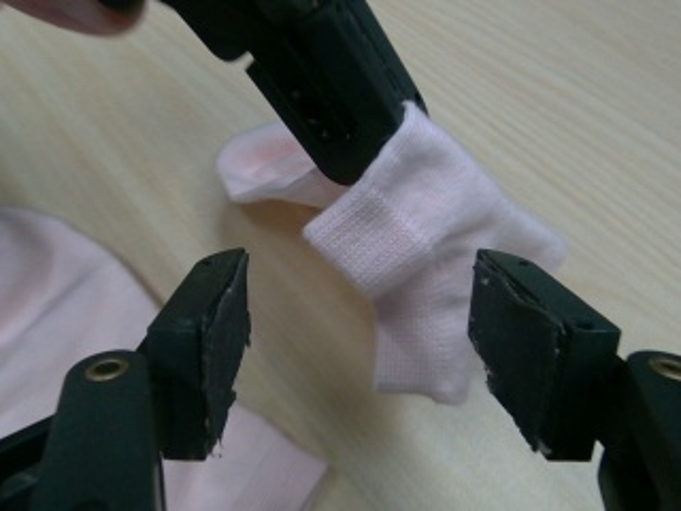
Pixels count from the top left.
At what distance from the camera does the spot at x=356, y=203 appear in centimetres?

9.9

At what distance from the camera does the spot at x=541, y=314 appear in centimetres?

7.2

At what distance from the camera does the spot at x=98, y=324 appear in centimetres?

14.8

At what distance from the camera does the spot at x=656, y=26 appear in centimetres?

29.7

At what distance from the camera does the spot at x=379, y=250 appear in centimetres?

10.2

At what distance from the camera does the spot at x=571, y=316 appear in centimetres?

7.0

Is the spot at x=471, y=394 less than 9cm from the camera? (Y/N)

N

